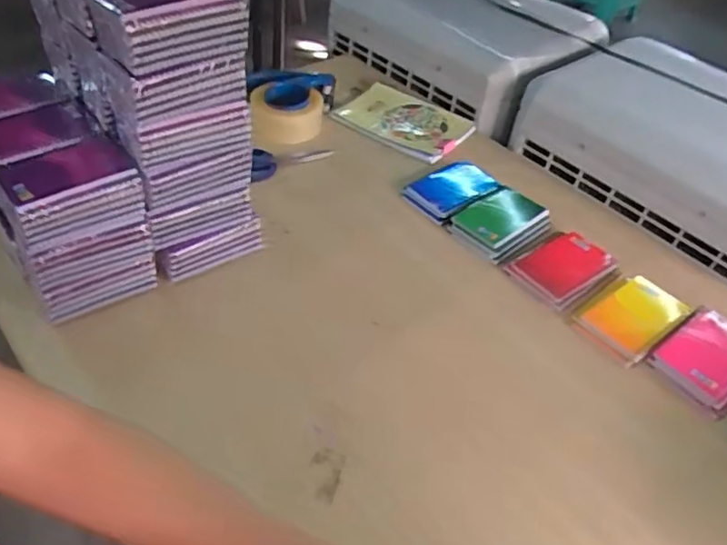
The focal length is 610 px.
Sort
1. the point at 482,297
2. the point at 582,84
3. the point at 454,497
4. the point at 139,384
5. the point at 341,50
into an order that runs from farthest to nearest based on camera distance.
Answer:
the point at 341,50 > the point at 582,84 > the point at 482,297 > the point at 139,384 > the point at 454,497

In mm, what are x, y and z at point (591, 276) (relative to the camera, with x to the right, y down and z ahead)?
(320, 6, 878)

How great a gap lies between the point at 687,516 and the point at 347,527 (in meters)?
0.347

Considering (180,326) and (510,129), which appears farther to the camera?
(510,129)

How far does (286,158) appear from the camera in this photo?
1045 millimetres

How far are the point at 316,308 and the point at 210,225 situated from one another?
17.5 centimetres

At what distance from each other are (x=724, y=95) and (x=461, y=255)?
1.885ft

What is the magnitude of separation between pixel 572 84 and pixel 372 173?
37.8cm

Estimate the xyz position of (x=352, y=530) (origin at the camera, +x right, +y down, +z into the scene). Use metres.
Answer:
(-0.012, 0.256, 0.603)

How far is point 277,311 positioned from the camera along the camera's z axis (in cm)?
76.9

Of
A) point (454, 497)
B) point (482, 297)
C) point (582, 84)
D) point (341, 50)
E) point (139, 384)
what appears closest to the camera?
point (454, 497)

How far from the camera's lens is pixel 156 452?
16.40 inches

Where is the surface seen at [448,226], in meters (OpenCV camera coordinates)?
(0.129, -0.070, 0.939)

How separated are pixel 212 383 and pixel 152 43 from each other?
388 mm

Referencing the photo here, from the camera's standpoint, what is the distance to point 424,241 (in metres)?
0.910

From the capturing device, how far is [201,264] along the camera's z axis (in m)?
0.804

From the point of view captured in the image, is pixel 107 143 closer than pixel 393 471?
No

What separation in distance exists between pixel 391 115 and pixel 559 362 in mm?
612

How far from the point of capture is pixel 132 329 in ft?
2.421

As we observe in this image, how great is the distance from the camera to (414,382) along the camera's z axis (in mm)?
718

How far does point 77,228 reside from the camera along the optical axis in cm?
66.5

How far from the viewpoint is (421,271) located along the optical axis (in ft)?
2.784
